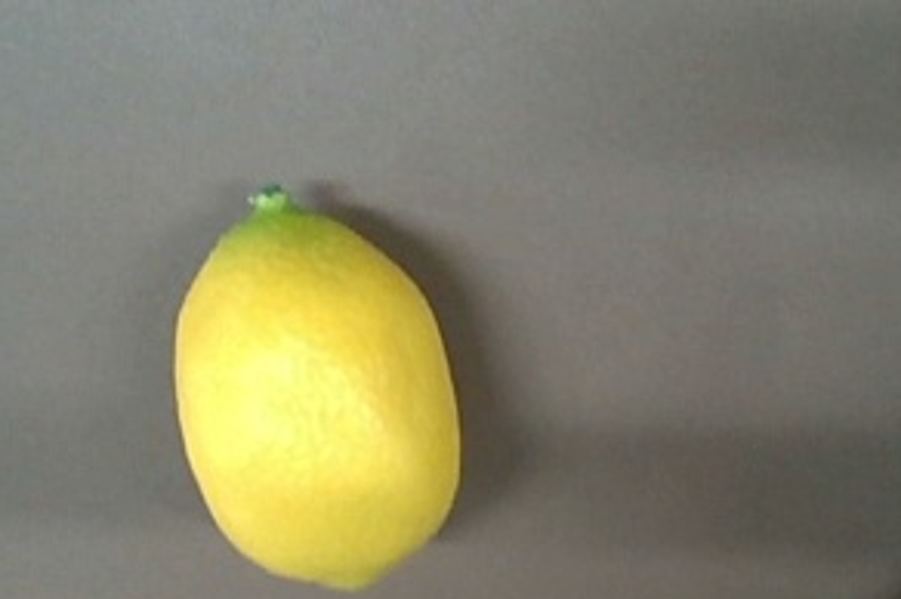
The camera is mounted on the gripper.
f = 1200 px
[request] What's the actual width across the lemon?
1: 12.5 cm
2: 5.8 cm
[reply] 2
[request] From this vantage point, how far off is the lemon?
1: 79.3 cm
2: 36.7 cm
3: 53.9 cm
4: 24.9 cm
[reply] 4
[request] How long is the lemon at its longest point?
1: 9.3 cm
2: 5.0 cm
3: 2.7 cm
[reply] 1
